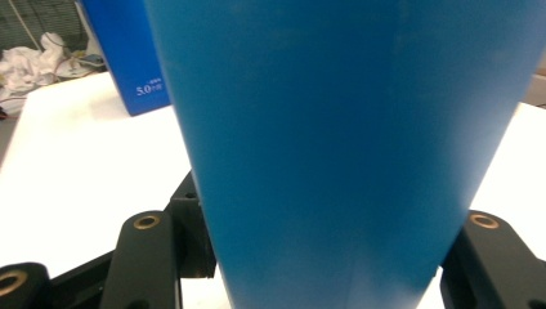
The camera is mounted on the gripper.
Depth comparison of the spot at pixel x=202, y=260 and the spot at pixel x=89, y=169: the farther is the spot at pixel x=89, y=169.
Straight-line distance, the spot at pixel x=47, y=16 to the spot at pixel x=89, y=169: 329.7 cm.
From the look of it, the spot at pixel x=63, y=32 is 268.2 cm from the camera.
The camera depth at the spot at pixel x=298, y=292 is 6.6 cm.
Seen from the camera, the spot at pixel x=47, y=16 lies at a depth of 261.2 cm.
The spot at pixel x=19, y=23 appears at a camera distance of 255.6 cm.
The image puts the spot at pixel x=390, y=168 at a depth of 4.4 cm.
